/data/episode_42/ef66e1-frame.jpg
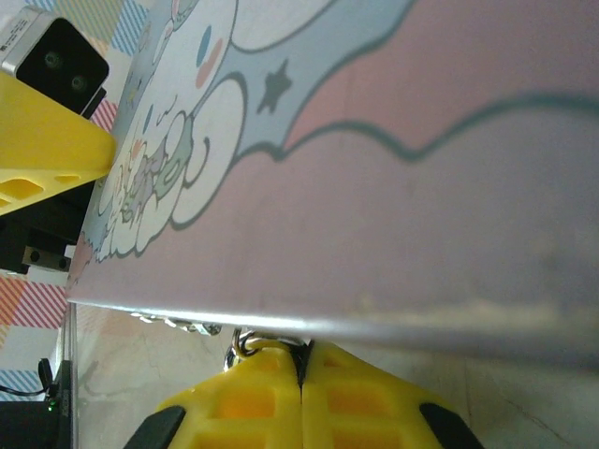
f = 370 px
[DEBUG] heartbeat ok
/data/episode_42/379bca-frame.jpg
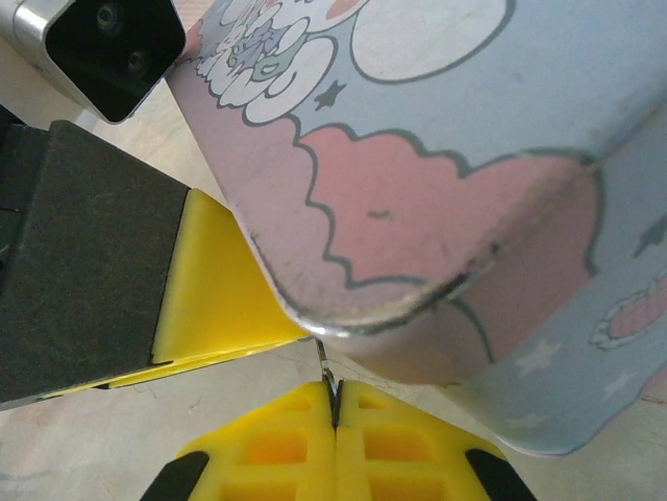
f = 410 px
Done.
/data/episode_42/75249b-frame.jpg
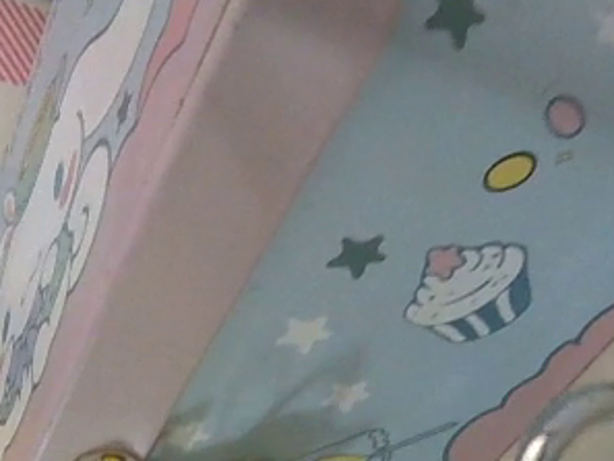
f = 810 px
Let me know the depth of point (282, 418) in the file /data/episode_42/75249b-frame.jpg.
11.7 centimeters
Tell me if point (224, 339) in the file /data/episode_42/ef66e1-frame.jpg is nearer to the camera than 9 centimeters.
no
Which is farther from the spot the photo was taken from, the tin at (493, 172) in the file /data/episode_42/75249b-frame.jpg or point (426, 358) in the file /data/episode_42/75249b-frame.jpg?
point (426, 358) in the file /data/episode_42/75249b-frame.jpg
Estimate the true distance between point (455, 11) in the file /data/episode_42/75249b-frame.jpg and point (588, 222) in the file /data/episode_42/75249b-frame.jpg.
3.8 centimeters
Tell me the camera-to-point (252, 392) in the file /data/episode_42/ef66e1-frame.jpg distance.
7.2 centimeters
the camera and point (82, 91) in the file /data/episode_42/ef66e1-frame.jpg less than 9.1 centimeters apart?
no
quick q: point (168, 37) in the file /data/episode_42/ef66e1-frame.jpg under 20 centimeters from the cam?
yes
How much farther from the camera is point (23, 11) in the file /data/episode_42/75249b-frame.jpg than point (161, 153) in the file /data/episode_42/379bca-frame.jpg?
43.4 centimeters
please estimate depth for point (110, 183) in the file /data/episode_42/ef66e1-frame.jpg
11.5 centimeters
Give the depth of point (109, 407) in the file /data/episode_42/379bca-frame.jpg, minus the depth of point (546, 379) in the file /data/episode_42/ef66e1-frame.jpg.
18.4 centimeters
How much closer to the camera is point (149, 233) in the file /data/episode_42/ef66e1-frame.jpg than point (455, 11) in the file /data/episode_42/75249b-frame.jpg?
2.4 centimeters
